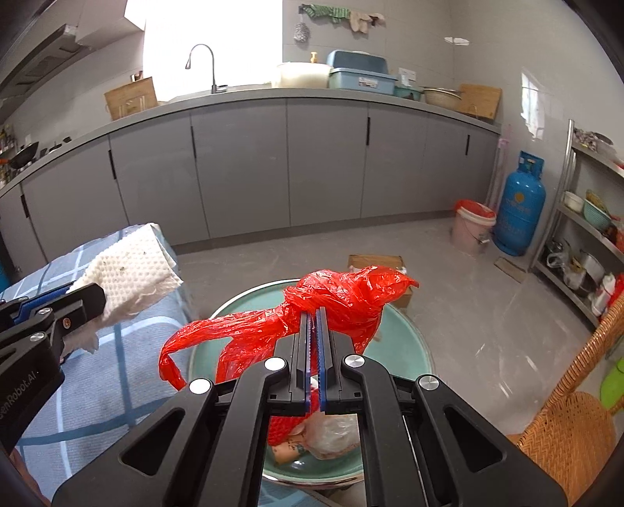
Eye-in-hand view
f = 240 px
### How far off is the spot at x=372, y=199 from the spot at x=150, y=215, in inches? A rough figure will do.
46in.

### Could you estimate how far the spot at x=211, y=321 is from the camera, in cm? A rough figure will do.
12cm.

